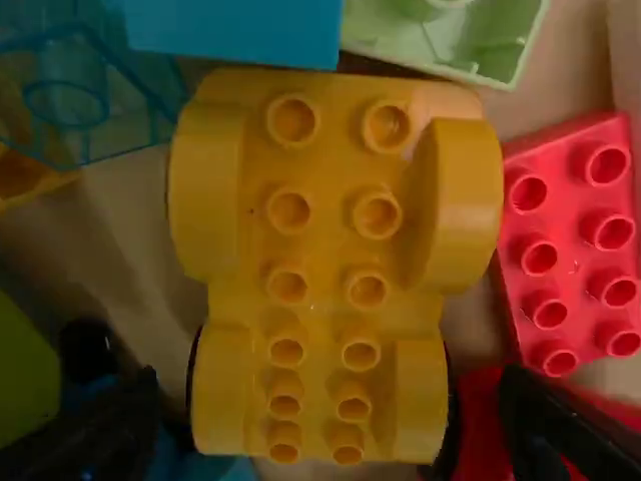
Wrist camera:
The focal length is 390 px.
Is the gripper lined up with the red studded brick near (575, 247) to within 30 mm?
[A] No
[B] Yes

A

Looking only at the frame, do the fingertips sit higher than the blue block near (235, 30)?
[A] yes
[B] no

B

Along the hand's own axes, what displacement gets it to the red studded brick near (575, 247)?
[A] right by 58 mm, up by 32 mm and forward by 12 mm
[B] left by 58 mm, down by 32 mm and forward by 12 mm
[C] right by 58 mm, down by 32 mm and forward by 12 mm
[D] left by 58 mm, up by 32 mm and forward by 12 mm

A

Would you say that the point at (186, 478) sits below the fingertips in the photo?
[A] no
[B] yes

B

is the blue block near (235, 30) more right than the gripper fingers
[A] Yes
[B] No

B

